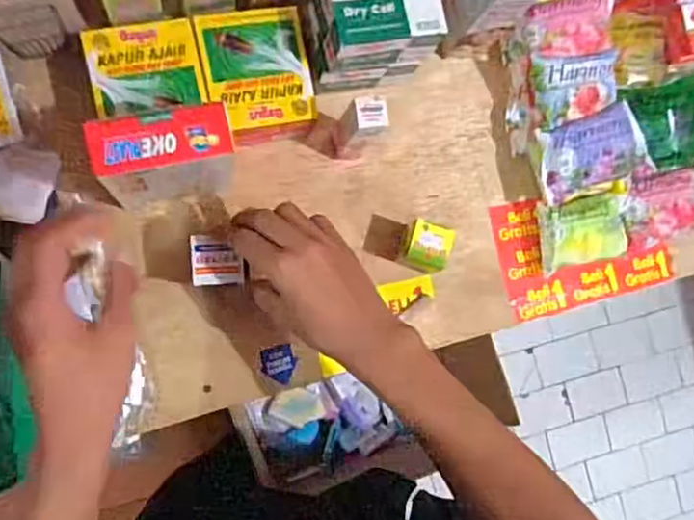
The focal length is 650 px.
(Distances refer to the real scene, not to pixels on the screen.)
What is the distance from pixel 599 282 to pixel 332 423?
0.767m

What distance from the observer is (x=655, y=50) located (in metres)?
0.637

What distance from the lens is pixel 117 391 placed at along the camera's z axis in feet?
1.304

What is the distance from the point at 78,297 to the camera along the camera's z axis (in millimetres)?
384

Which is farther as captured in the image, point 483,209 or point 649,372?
point 649,372

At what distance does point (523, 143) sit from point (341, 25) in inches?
8.36

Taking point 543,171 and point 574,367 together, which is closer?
point 543,171

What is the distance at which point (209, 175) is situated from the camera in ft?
1.894

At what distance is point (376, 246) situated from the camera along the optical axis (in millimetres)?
594

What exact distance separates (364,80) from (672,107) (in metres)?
0.303

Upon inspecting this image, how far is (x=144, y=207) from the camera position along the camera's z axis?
557 mm

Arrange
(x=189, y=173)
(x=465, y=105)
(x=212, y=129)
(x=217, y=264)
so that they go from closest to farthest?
(x=212, y=129)
(x=217, y=264)
(x=189, y=173)
(x=465, y=105)

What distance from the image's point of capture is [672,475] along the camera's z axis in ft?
4.816

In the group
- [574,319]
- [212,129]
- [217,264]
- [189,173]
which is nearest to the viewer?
[212,129]

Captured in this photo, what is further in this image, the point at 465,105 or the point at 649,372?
the point at 649,372

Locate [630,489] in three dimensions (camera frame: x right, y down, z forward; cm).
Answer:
(65.4, 53.2, 144.4)

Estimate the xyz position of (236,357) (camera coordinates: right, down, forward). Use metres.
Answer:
(-0.098, 0.088, 0.568)

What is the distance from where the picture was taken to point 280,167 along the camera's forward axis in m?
0.593

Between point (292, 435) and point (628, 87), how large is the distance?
0.895m

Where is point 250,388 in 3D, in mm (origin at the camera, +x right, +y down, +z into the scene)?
(-86, 116, 569)

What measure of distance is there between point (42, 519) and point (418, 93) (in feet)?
1.538

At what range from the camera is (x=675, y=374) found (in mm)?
1503

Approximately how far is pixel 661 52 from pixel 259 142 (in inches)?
15.68
